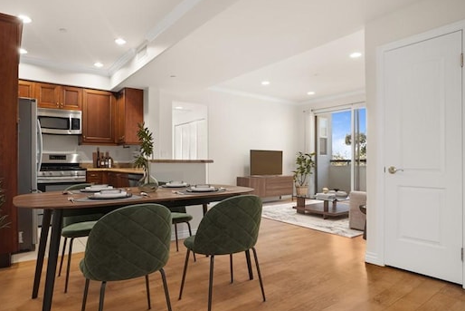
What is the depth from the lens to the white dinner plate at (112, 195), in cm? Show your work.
Edge pixels: (89, 196), (131, 195)
True size across the line of sight: about 27.1 cm
Size in pixels = sqrt((131 - 89)^2 + (196 - 195)^2) = 42 px
Focal length: about 300 px
Distance = focal length * true size / size in pixels = 300 * 27.1 / 42 = 193.6 cm
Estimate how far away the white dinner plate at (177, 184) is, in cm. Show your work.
Edge pixels: (162, 184), (189, 184)
True size across the line of sight: about 23.5 cm
Size in pixels = 189 - 162 = 27 px
Distance = focal length * true size / size in pixels = 300 * 23.5 / 27 = 261.1 cm
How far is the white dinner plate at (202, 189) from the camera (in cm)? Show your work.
Edge pixels: (187, 189), (217, 189)
True size across the line of sight: about 23.5 cm
Size in pixels = 217 - 187 = 30 px
Distance = focal length * true size / size in pixels = 300 * 23.5 / 30 = 235.0 cm
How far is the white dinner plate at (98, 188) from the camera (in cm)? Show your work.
Edge pixels: (80, 189), (113, 188)
True size across the line of sight: about 24.6 cm
Size in pixels = sqrt((113 - 80)^2 + (189 - 188)^2) = 33 px
Distance = focal length * true size / size in pixels = 300 * 24.6 / 33 = 223.6 cm
